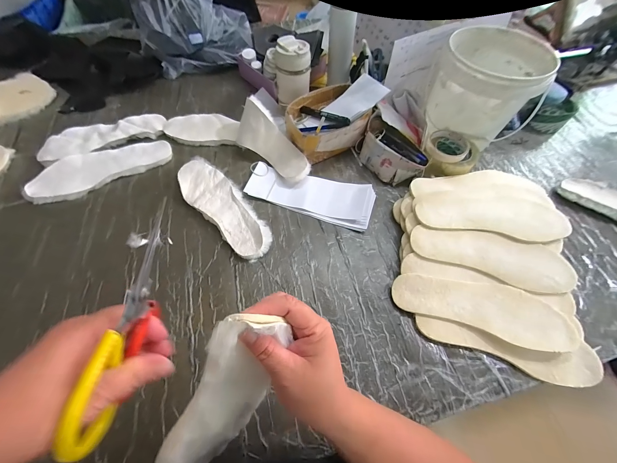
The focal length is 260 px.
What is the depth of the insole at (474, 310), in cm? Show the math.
Opposite edges: (393, 281), (578, 339)
Real size across the line of sight ≈ 31.8 cm
Size in pixels = √((578 - 393)² + (339 - 281)²) = 194 px
Distance from the camera = focal length × real size / size in pixels = 260 × 31.8 / 194 = 42.6 cm
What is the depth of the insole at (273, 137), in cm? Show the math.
Opposite edges: (247, 97), (293, 183)
Real size across the line of sight ≈ 21.9 cm
Size in pixels = √((293 - 247)² + (183 - 97)²) = 98 px
Distance from the camera = focal length × real size / size in pixels = 260 × 21.9 / 98 = 58.1 cm
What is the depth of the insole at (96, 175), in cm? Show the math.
Opposite edges: (23, 196), (166, 141)
Real size across the line of sight ≈ 32.7 cm
Size in pixels = √((166 - 23)² + (196 - 141)²) = 153 px
Distance from the camera = focal length × real size / size in pixels = 260 × 32.7 / 153 = 55.6 cm
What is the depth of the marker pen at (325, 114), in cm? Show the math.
Opposite edges: (300, 108), (350, 123)
Real size across the line of sight ≈ 11.6 cm
Size in pixels = √((350 - 300)² + (123 - 108)²) = 52 px
Distance from the camera = focal length × real size / size in pixels = 260 × 11.6 / 52 = 58.0 cm
